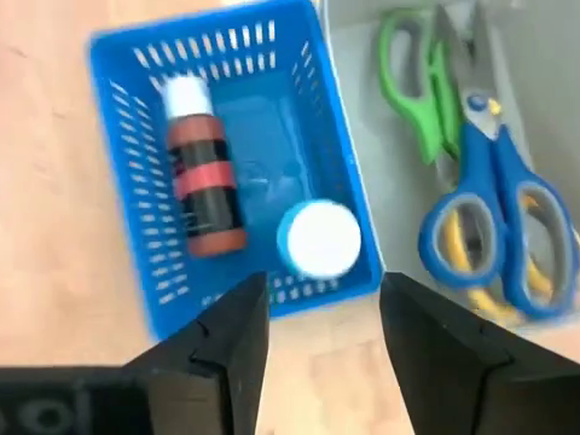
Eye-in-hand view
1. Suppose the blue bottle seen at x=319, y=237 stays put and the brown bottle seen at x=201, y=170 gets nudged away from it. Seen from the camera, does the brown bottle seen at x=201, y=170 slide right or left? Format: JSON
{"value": "left"}
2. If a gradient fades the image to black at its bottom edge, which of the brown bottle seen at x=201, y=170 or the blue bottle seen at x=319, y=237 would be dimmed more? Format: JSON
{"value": "the blue bottle"}
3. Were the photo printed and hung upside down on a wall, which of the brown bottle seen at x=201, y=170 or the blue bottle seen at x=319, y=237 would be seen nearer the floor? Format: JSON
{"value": "the brown bottle"}
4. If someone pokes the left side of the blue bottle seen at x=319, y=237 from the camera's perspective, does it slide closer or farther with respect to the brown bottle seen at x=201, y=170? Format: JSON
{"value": "farther"}
